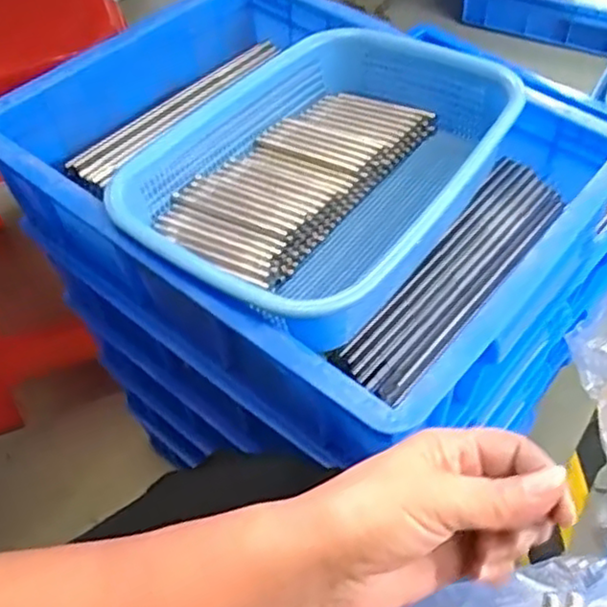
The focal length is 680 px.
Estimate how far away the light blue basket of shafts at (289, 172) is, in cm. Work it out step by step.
Edge pixels: (400, 34), (220, 292)
Actual size ~ 23.5 cm
Size in the image = sqrt((400 - 220)**2 + (292 - 34)**2) = 315 px
Distance = focal length * actual size / size in the image = 680 * 23.5 / 315 = 50.7 cm
